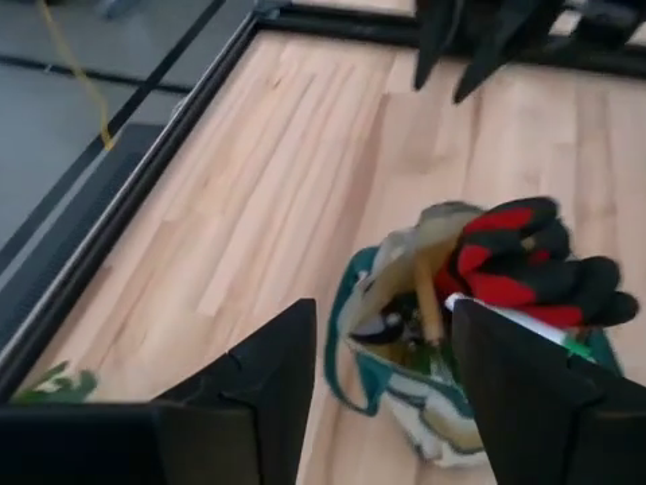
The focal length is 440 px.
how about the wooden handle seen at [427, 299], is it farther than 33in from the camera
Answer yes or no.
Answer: no
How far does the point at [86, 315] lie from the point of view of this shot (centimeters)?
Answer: 47.2cm
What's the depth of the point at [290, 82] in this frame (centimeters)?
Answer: 68.1cm
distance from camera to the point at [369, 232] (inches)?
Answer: 20.2in
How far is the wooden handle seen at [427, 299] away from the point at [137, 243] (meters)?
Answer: 0.350m
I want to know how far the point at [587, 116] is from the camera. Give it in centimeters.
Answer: 60.1cm
